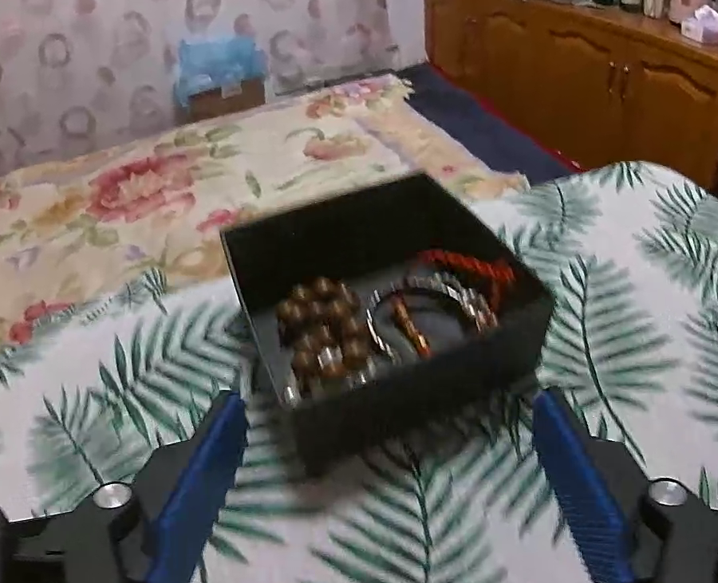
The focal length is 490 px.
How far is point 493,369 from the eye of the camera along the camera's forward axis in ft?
0.716

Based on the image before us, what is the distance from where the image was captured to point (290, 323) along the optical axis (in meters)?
0.260

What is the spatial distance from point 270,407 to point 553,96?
1655 mm

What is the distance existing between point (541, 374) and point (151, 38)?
1.994m

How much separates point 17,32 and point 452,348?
2.068 m

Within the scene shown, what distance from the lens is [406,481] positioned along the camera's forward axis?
20.8 cm

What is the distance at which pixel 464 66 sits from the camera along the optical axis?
6.388 ft

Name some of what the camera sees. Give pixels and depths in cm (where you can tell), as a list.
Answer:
- floral bedspread (201,191): 100.3 cm
- red cord (472,264)
- black open box (432,366): 19.4 cm

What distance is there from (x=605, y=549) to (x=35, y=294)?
37.26 inches

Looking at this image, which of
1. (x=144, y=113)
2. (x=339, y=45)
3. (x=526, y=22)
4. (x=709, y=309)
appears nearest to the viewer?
(x=709, y=309)

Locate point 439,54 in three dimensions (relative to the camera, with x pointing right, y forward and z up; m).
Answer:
(0.365, 2.088, 1.108)

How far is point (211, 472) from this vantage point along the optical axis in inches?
3.56

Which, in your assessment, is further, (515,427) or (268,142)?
(268,142)

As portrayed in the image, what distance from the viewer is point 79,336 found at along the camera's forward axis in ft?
0.935

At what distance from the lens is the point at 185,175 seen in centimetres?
106.4

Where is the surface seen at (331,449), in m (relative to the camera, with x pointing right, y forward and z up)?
(-0.012, 0.206, -0.069)

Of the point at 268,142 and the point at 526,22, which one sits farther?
the point at 526,22

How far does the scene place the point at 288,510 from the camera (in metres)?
0.201
